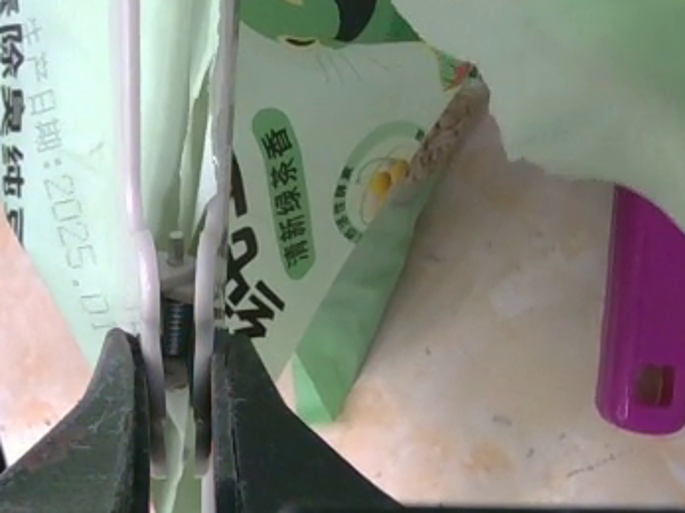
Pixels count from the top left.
Check which of pixel <318, 158> and pixel <387, 367> is farther from the camera. -> Pixel <387, 367>
In this picture, how far from the camera is pixel <2, 332>? -> 0.412 m
Between pixel <38, 373> and pixel <524, 437>, which is at greater depth? -> Pixel <38, 373>
What is the range offset of pixel <462, 105> behind pixel <662, 320>? -> 0.053 m
